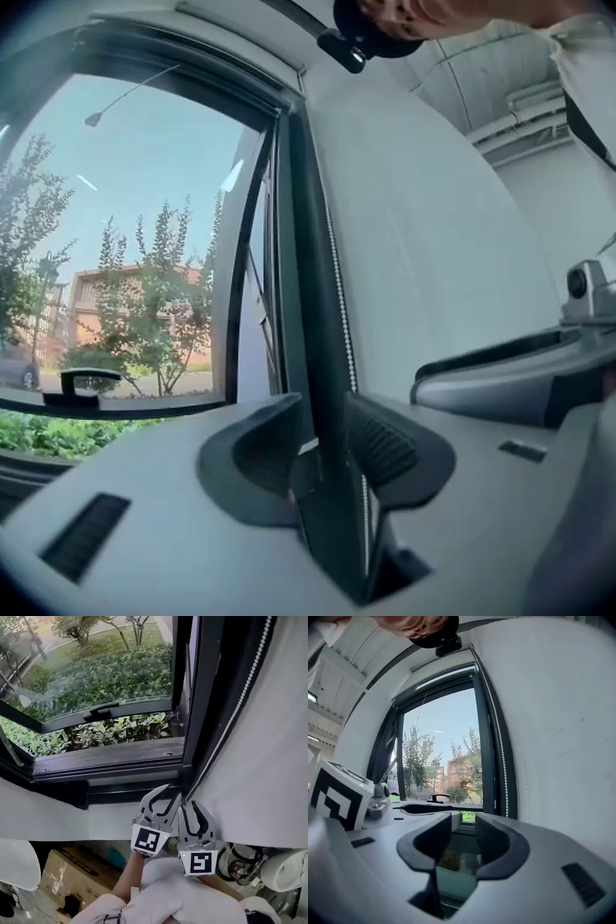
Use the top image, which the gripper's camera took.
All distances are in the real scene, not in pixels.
> Between point (306,380) and point (223,399), how far is it?
About 0.252 metres.
> Q: distance between point (364,287) and point (337,461)?
About 0.230 metres.
> Is the distance from the camera to point (364,287) greater than the distance to point (417,219)? Reply YES or NO.
YES.
> From this vantage point, how far off is point (306,380)?
About 0.213 metres.
> What depth would a depth sensor at the camera report for point (223,399)?
About 0.351 metres.
> What is the direct line distance between point (417,219) and point (243,173)?
About 0.442 metres.
> Find the depth of point (243,173).
About 0.394 metres.
> distance from camera to point (337,461)?
About 0.188 metres.
